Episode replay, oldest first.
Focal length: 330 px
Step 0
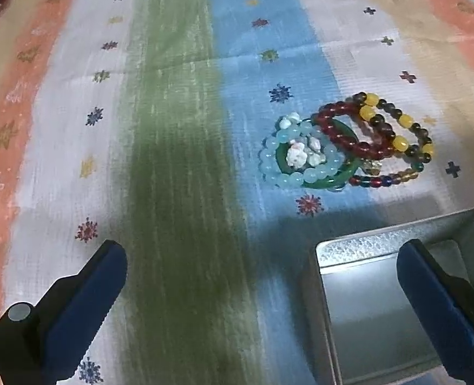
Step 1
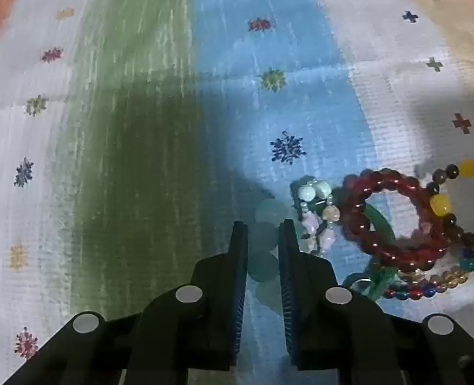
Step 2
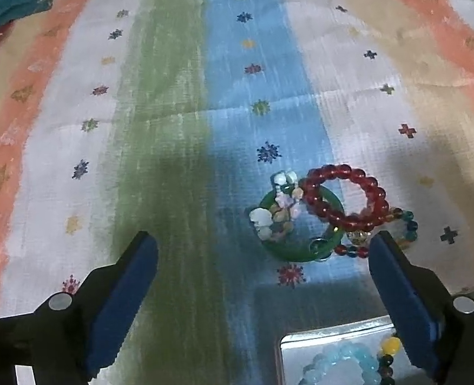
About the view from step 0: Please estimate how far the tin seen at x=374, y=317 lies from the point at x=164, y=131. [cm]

23.8

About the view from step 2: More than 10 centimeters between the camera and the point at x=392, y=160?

yes

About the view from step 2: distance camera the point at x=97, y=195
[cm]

29.6

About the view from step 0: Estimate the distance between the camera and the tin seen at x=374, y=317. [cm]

21.7

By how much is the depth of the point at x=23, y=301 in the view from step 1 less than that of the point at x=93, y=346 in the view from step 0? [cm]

3.8

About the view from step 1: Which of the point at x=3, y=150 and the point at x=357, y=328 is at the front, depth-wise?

point at x=357, y=328

